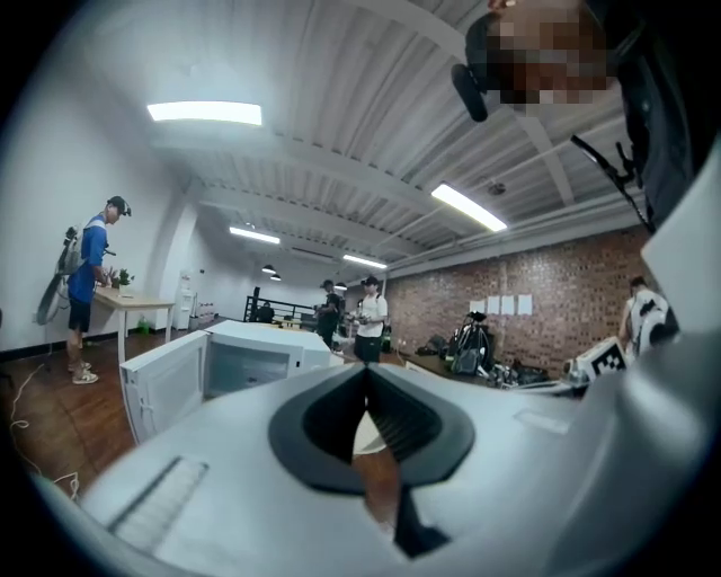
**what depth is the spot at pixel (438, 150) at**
150 cm

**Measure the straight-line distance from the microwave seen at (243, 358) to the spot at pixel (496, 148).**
263 cm

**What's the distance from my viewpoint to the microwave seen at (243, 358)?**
51 cm

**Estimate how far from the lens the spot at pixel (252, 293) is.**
472 cm

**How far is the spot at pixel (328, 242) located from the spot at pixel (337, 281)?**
131 cm

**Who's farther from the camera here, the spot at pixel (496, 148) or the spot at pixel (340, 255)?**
the spot at pixel (340, 255)

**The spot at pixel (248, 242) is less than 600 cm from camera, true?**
yes

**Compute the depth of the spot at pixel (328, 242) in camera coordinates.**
484 cm

